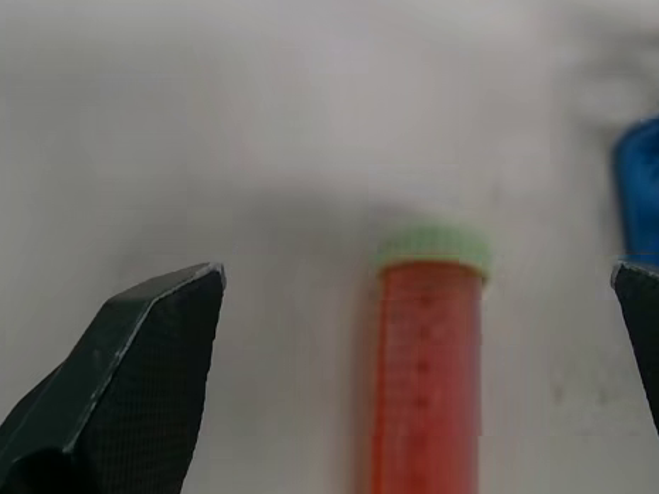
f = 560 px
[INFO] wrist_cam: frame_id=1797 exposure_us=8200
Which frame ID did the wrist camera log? The wrist camera logged frame ID 1797.
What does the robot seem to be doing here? The open gripper seems to be lining up to grasp something on the pale surface.
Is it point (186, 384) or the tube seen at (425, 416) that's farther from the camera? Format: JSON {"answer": "tube seen at (425, 416)"}
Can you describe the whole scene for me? A reddish tube with a pale green cap lies on a whitish surface, with a dark gripper jaw on either side of the view. Part of a blue object shows at the right edge. The picture is rather blurry.
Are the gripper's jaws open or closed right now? Open, with nothing gripped
